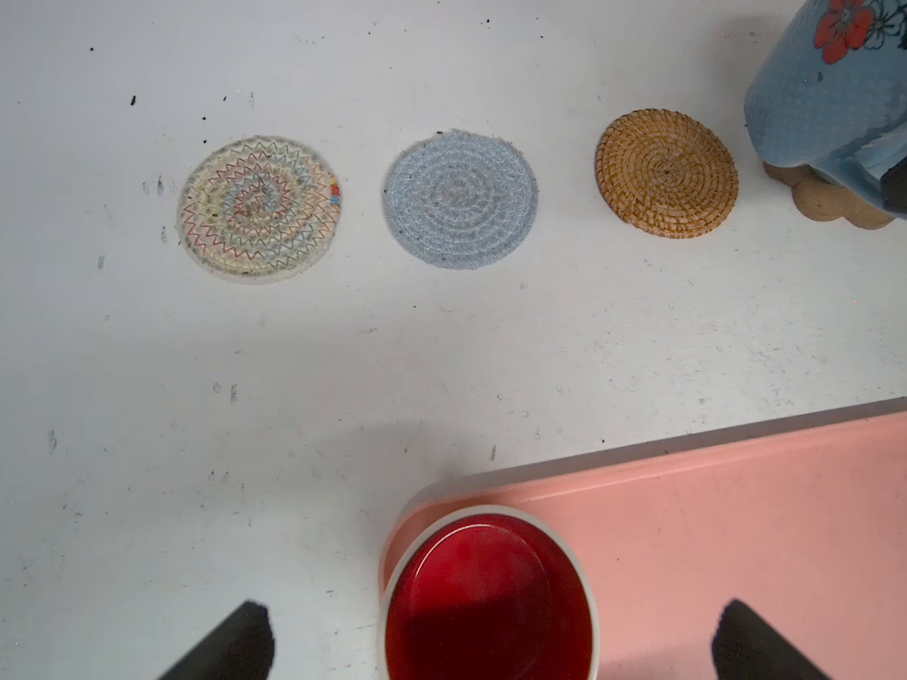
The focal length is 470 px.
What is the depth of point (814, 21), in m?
0.199
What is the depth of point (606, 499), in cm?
27.2
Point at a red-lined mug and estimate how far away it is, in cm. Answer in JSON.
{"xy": [489, 610], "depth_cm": 24.4}
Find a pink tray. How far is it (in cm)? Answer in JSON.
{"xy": [862, 526], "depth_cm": 27.8}
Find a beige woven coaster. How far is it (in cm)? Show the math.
Pixel: (669, 184)
Edge pixels: (598, 143), (734, 203)
Size in the image = √((734 − 598)² + (203 − 143)²) = 149 px
Physical size ≈ 10.9 cm
Depth = focal length × physical size ÷ size in the image = 470 × 10.9 ÷ 149 = 34.4 cm
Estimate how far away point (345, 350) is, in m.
0.291
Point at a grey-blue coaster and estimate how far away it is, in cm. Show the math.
Pixel: (461, 186)
Edge pixels: (385, 185), (534, 216)
Size in the image = √((534 − 385)² + (216 − 185)²) = 152 px
Physical size ≈ 10.5 cm
Depth = focal length × physical size ÷ size in the image = 470 × 10.5 ÷ 152 = 32.5 cm
